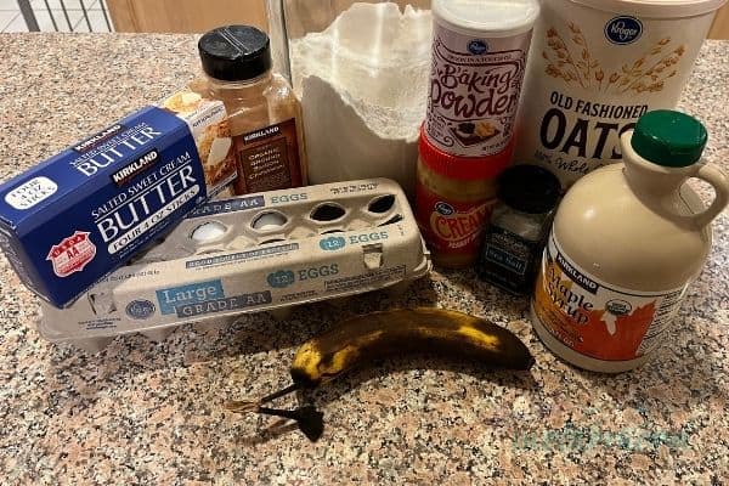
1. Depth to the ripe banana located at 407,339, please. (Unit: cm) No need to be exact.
approximately 78 cm
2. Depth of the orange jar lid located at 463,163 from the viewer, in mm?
approximately 782 mm
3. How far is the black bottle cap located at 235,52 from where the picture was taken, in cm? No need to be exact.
approximately 78 cm
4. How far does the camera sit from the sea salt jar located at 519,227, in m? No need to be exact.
approximately 0.79 m
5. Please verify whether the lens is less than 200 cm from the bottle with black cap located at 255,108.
yes
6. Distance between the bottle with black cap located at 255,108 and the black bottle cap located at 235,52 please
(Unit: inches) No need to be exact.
approximately 2 in
